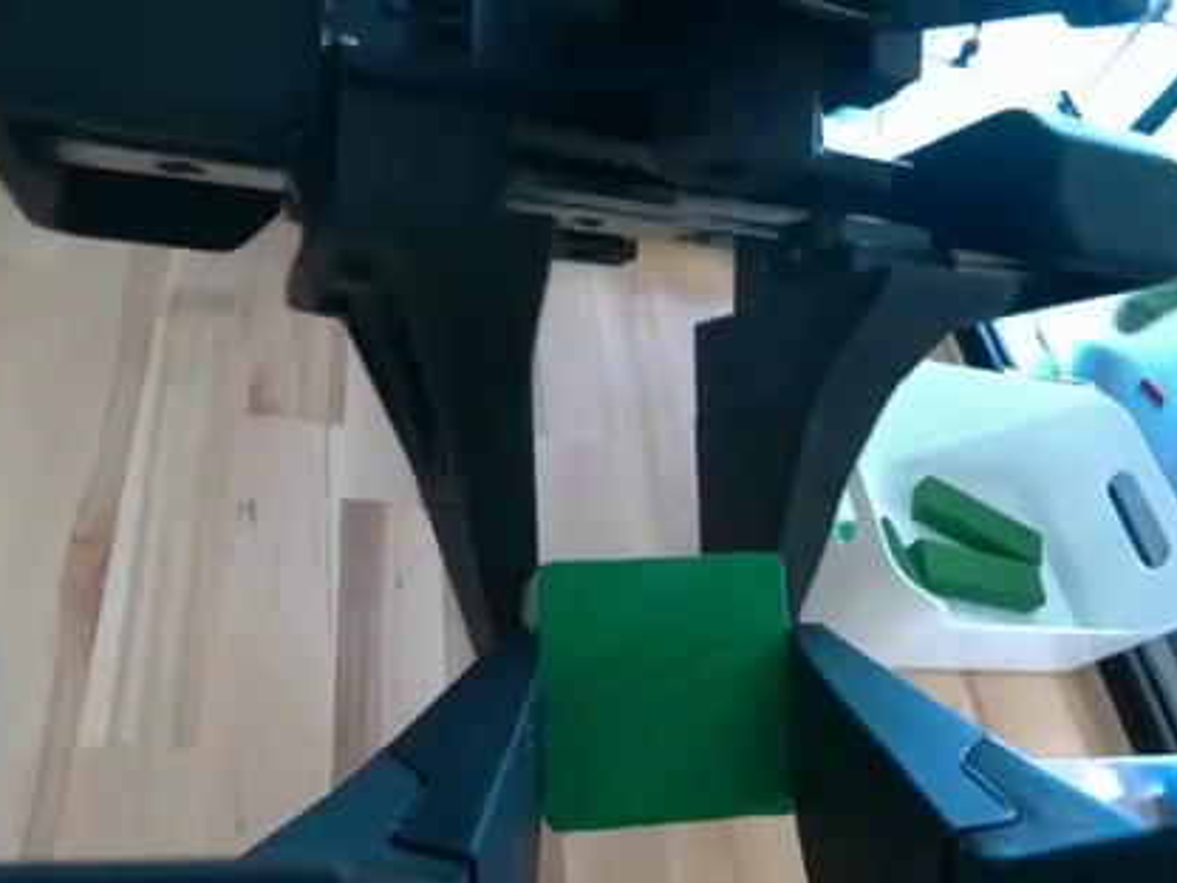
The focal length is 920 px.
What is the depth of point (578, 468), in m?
0.460
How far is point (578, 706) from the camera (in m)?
0.100
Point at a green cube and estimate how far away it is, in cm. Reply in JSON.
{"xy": [660, 626], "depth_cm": 10.2}
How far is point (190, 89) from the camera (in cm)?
10.1
